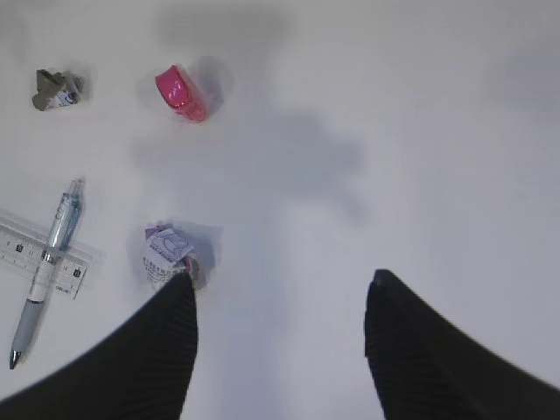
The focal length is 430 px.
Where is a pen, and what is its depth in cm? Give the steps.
Pixel: (68, 210)
Edge pixels: (11, 369), (80, 179)
Span in the image = √((80 − 11)² + (369 − 179)²) = 202 px
Actual span ≈ 15.1 cm
Distance from the camera = focal length × actual span / span in the image = 430 × 15.1 / 202 = 32.1 cm
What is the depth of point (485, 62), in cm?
30.5
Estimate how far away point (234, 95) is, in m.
0.325
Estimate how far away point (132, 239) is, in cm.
32.9
